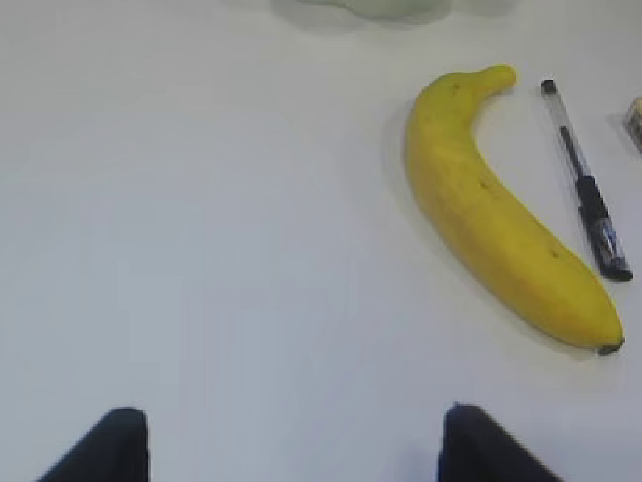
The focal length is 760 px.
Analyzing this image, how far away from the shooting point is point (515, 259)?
37.6 cm

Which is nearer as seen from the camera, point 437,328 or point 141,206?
point 437,328

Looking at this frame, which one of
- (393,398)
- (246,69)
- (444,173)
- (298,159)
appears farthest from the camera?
(246,69)

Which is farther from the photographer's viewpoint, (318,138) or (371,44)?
(371,44)

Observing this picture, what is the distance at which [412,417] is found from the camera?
1.171 feet

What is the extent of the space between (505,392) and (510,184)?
0.13 metres

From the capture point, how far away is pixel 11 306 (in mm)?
382

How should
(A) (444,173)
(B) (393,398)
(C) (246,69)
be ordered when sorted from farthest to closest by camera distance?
(C) (246,69) > (A) (444,173) > (B) (393,398)

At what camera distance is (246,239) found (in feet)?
1.36

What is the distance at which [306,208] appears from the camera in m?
0.43

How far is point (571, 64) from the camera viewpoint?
1.689 ft

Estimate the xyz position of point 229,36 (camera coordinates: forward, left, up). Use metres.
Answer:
(0.518, 0.062, 0.137)

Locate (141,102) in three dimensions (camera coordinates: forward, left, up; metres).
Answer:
(0.475, 0.112, 0.087)

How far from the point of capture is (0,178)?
43.2cm

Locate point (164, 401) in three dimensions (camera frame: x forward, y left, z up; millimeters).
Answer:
(355, 74, -75)

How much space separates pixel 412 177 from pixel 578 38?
185mm

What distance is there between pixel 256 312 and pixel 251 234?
5.0 cm

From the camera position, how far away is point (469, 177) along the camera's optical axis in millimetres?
399

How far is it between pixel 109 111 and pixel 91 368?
178 mm

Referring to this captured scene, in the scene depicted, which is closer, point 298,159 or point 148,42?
point 298,159

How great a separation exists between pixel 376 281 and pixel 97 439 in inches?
12.02

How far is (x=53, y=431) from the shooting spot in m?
0.34

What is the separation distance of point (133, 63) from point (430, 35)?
200mm
